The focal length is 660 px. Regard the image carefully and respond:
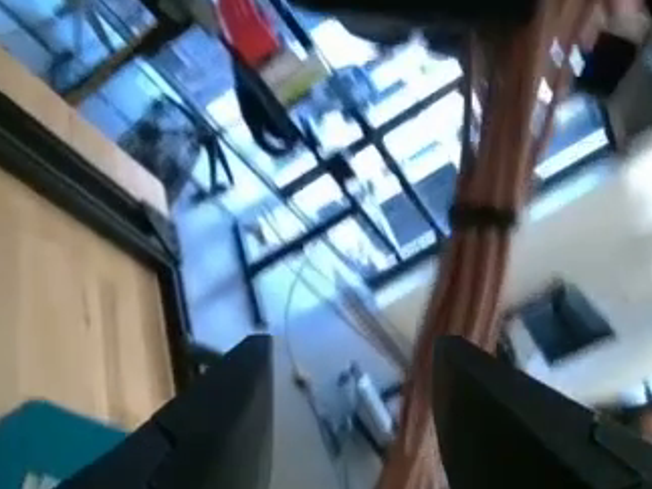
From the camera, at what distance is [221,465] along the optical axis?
0.07 metres

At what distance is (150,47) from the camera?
2.45m

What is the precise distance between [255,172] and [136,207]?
342.9 centimetres

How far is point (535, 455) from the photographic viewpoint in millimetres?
70

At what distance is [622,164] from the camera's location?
396.4 cm

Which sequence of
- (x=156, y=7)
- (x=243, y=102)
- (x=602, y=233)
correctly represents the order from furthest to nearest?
(x=602, y=233) → (x=243, y=102) → (x=156, y=7)

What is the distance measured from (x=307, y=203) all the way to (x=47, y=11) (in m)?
1.96

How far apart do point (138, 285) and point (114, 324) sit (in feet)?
0.26

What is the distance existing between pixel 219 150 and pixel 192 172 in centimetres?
28.0

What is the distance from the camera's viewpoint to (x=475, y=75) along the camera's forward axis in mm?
143

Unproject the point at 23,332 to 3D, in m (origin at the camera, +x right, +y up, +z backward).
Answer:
(-0.218, -0.063, -0.462)

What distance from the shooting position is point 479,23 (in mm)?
143

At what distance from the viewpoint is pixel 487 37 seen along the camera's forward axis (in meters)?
0.14

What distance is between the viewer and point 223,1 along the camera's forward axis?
7.306ft

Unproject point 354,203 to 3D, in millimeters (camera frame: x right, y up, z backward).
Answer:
(139, 207, -3295)

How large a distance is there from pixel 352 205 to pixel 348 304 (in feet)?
5.19

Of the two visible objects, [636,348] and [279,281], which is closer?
[279,281]

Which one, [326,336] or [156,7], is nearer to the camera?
[156,7]

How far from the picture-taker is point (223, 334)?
2.85 meters

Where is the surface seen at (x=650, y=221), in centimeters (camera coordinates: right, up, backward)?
(197.0, 14.1, -404.3)

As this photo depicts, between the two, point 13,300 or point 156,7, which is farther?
point 156,7

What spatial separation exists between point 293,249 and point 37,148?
121.65 inches

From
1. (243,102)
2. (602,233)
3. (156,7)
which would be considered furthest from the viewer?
(602,233)
